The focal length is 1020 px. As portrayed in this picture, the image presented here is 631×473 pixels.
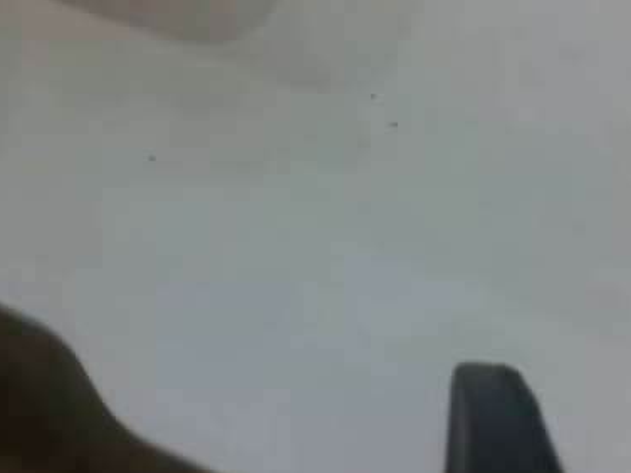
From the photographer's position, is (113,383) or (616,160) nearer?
(113,383)

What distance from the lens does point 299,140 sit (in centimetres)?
45.7

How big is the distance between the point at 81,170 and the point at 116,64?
0.054 m

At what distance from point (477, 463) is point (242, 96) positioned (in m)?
0.370

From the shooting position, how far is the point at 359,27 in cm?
47.8

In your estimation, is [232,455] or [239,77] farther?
[239,77]

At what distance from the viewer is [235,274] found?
17.09 inches

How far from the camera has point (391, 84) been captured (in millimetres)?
469

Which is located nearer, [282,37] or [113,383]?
[113,383]

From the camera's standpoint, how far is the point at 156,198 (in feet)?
1.450

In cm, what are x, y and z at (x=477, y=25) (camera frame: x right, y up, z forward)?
(7.6, 9.9, 48.3)

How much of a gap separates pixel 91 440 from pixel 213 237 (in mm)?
817

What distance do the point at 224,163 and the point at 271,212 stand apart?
31mm

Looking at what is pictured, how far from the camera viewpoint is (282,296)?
1.419 ft

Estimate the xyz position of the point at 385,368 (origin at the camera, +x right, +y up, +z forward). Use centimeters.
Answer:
(2.8, -5.4, 42.7)

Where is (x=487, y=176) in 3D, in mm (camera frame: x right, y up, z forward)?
(76, 27, 458)

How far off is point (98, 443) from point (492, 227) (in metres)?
0.846

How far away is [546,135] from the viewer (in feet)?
1.531

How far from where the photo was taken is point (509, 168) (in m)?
0.460

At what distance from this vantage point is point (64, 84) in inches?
17.95

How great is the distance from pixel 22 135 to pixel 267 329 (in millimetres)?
140
